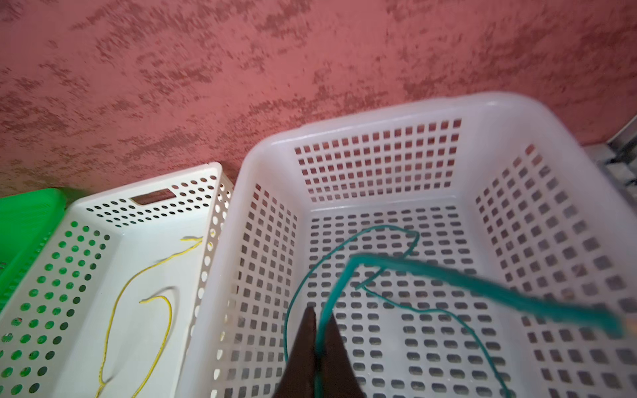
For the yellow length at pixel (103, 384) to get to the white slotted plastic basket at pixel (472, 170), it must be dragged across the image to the right.
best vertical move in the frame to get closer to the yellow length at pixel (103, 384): down
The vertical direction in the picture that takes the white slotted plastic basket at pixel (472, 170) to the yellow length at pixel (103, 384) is down.
